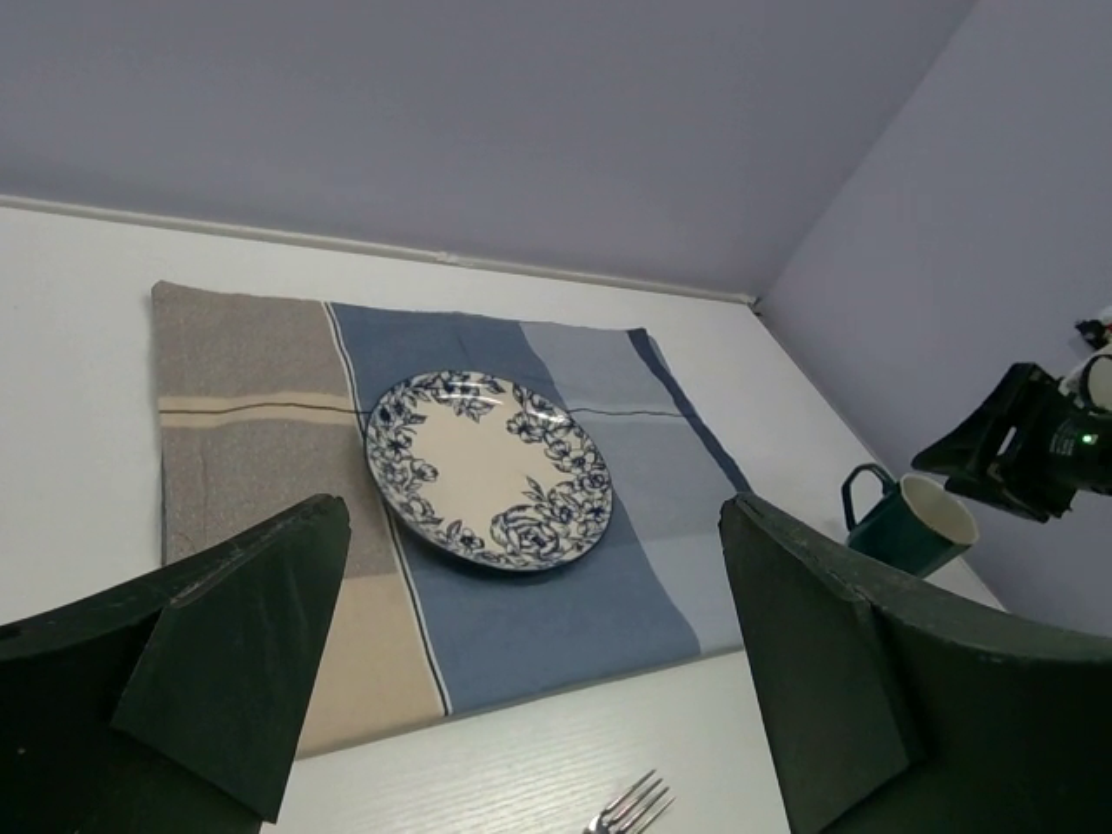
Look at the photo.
**How far from the camera would you say the cloth is in centimetres?**
Approx. 54.3 cm

**For a two-finger grasp, how wide is the blue floral-patterned plate in centimetres?**
Approx. 21.4 cm

**Camera-wise, the blue floral-patterned plate or the silver metal fork, which is closer?**
The silver metal fork

